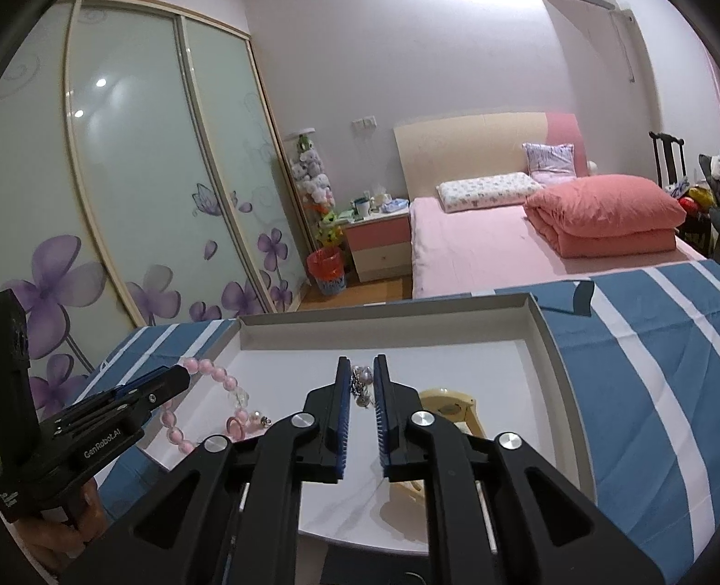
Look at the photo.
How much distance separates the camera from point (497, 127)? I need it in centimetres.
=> 157 centimeters
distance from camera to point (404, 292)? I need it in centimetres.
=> 180 centimeters
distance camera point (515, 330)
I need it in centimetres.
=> 23 centimeters
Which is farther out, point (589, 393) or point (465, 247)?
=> point (465, 247)
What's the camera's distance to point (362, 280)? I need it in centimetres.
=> 205 centimeters
